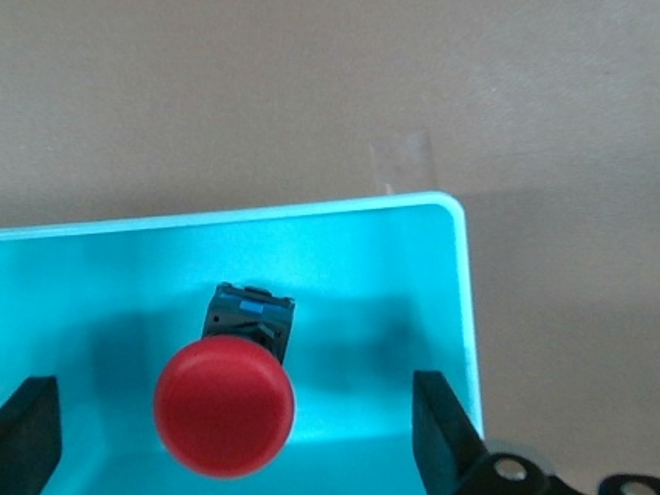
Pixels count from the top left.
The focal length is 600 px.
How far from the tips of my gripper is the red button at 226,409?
7 mm.
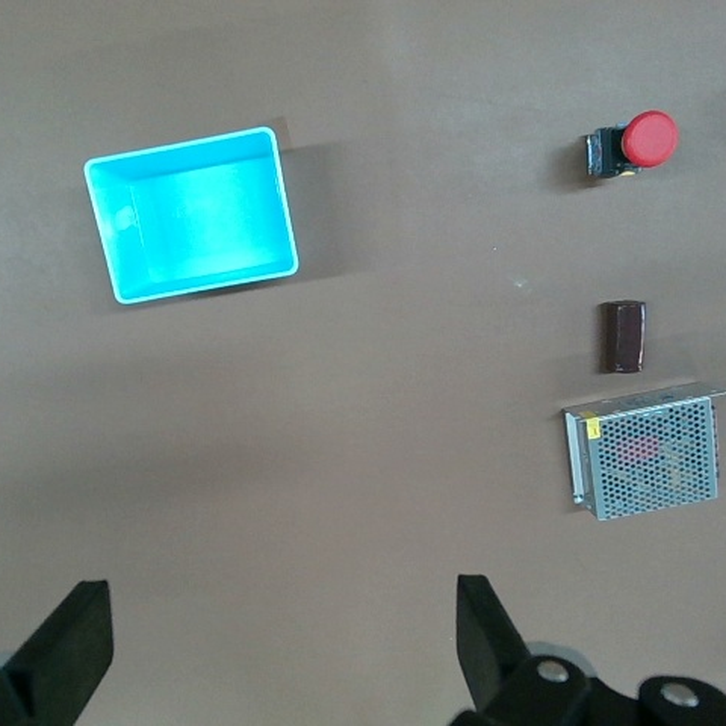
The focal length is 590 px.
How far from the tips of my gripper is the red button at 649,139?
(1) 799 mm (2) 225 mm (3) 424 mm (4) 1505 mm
(3)
